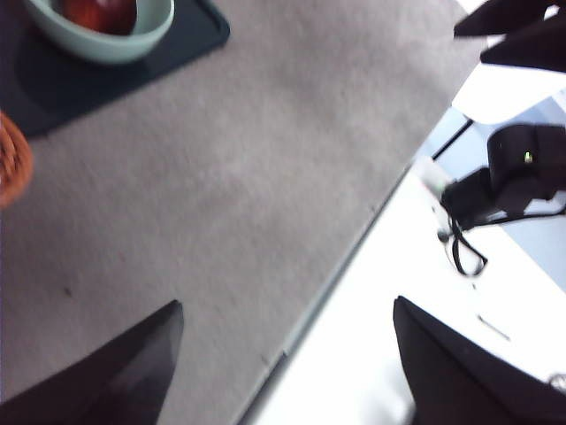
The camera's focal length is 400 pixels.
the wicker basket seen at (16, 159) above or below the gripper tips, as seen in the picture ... above
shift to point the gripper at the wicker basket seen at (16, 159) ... 16.5 cm left, 1.6 cm up
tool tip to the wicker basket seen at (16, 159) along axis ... 13.3 cm
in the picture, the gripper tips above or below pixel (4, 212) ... below
